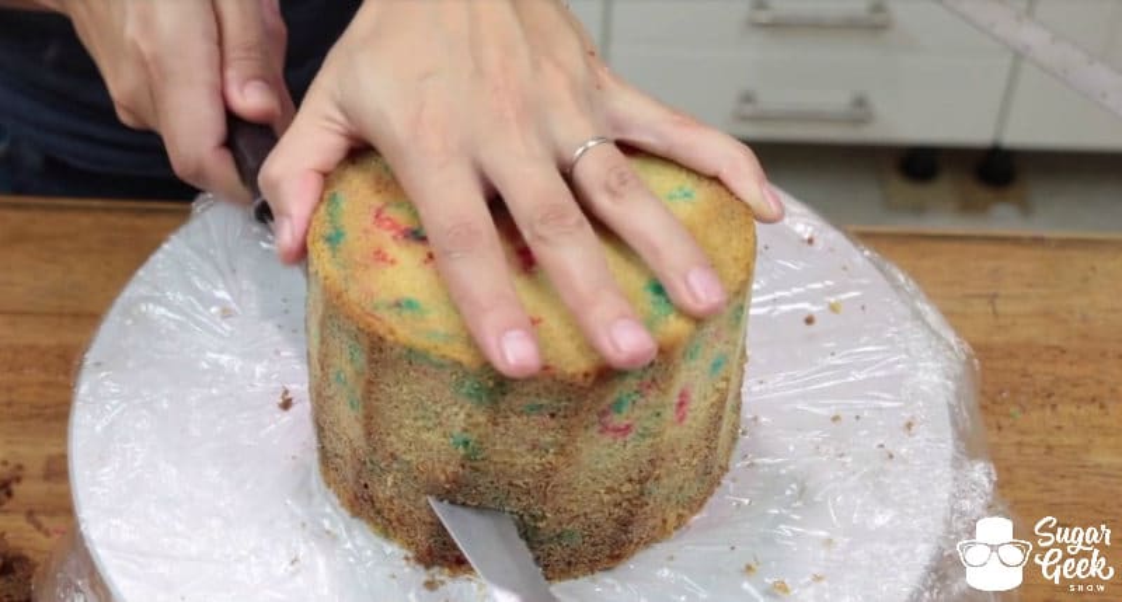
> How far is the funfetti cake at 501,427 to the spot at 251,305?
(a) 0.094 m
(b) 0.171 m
b
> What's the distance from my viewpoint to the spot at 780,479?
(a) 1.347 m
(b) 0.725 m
b
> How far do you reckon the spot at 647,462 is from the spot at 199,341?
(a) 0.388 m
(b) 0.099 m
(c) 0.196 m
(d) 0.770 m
c
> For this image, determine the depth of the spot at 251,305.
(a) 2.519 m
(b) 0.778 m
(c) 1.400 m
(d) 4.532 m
b
